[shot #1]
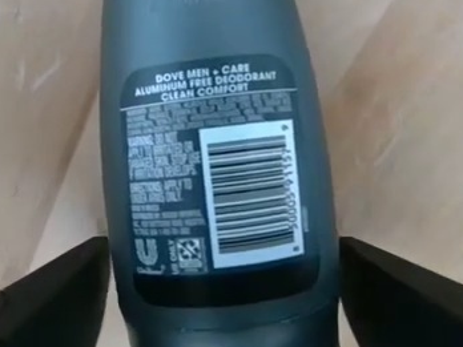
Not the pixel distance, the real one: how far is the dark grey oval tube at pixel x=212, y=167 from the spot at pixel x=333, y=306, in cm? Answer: Measured in 3D, the distance from the dark grey oval tube at pixel x=212, y=167 to the spot at pixel x=333, y=306 is 3.6 centimetres.
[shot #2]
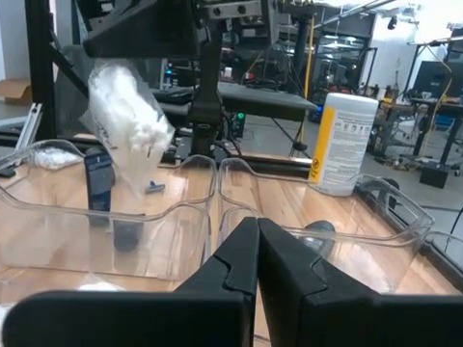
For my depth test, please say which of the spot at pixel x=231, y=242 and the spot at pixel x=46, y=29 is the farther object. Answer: Between the spot at pixel x=231, y=242 and the spot at pixel x=46, y=29, the more distant from the lens is the spot at pixel x=46, y=29.
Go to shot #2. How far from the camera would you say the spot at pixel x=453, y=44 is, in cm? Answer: The spot at pixel x=453, y=44 sits 464.2 centimetres from the camera.
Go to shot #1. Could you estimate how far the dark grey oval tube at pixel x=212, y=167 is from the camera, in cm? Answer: From the look of it, the dark grey oval tube at pixel x=212, y=167 is 6.6 centimetres from the camera.
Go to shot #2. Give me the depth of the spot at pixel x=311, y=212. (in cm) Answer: The distance between the camera and the spot at pixel x=311, y=212 comes out to 60.0 centimetres.
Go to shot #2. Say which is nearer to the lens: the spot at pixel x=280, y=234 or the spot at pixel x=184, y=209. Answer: Of the spot at pixel x=280, y=234 and the spot at pixel x=184, y=209, the camera is closer to the spot at pixel x=280, y=234.
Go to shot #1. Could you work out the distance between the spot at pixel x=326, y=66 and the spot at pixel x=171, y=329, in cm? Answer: The real-world distance between the spot at pixel x=326, y=66 and the spot at pixel x=171, y=329 is approximately 6.1 centimetres.
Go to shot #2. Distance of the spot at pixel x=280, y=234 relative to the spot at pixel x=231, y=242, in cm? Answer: Between the spot at pixel x=231, y=242 and the spot at pixel x=280, y=234, the distance is 1.5 centimetres.
